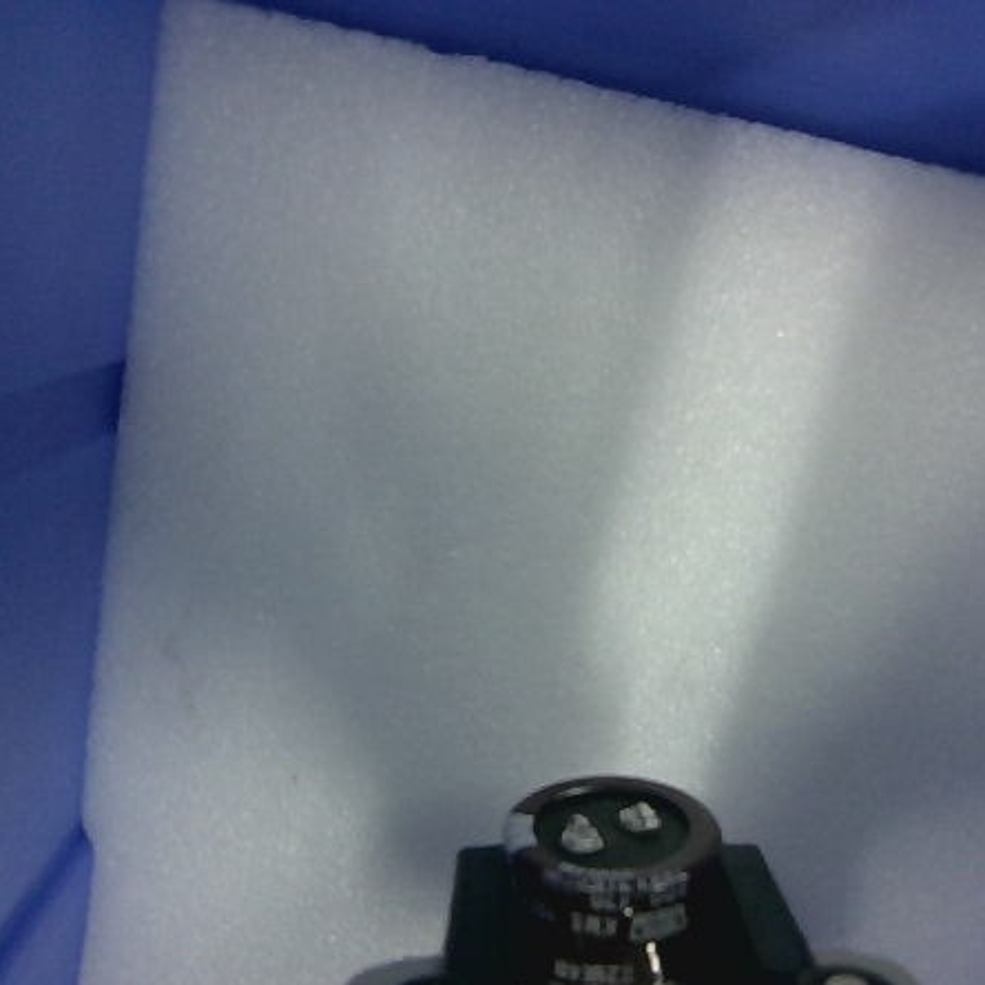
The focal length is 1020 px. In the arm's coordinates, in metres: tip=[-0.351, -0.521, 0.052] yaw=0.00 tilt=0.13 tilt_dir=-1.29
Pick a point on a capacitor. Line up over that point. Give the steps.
Capacitor: pixel (618, 875)
Going straight down, the gripper lands at: (609, 909)
Offset right in the picture ≈ -0.001 m
Offset up in the picture ≈ 0.019 m
Picture right, in the arm's axes = (cos(yaw), sin(yaw)) = (cos(0.00), sin(0.00)) = (1.000, 0.000)
Picture up, in the arm's axes = (-sin(yaw), cos(yaw)) = (0.000, 1.000)
Move = offset right × picture right + offset up × picture up = -0.001 × (1.000, 0.000) + 0.019 × (0.000, 1.000) = (-0.001, 0.019) m
Goal = tip + move = (-0.351, -0.521) + (-0.001, 0.019) = (-0.352, -0.502) m
Length of the move = √((-0.001)² + 0.019²) = 0.019 m
Lined up to begin with (within 0.02 m)? 0.019 < 0.02, so yes
